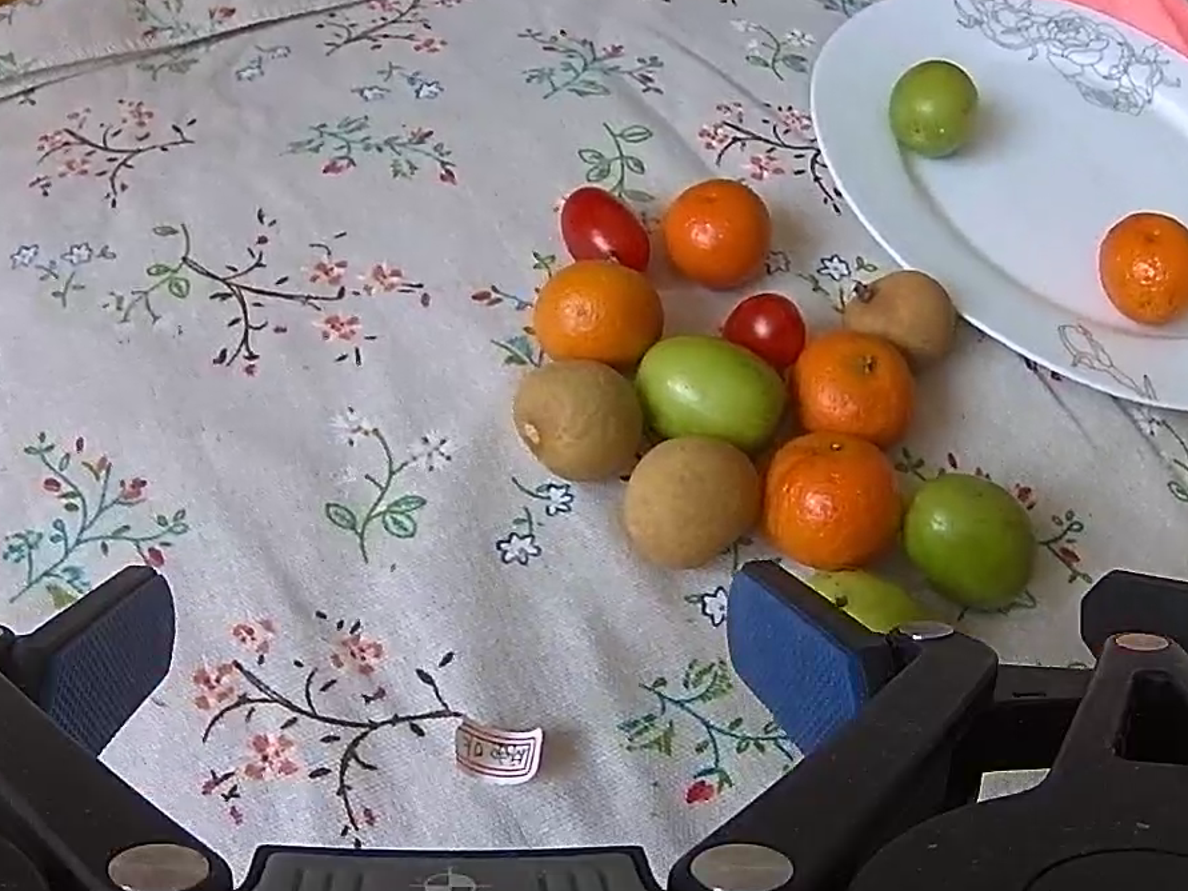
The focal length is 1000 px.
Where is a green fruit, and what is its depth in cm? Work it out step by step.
Pixel: (715, 388)
Edge pixels: (636, 379), (785, 402)
Size in the image = √((785 - 636)² + (402 - 379)²) = 151 px
True size ≈ 3.5 cm
Depth = focal length × true size / size in the image = 1000 × 3.5 / 151 = 23.2 cm
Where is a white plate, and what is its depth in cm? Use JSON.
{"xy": [1100, 124], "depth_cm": 30.1}
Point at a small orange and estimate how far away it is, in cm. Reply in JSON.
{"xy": [1152, 268], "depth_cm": 22.7}
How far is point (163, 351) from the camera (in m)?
0.256
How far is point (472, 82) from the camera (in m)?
0.325
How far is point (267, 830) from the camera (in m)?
0.178
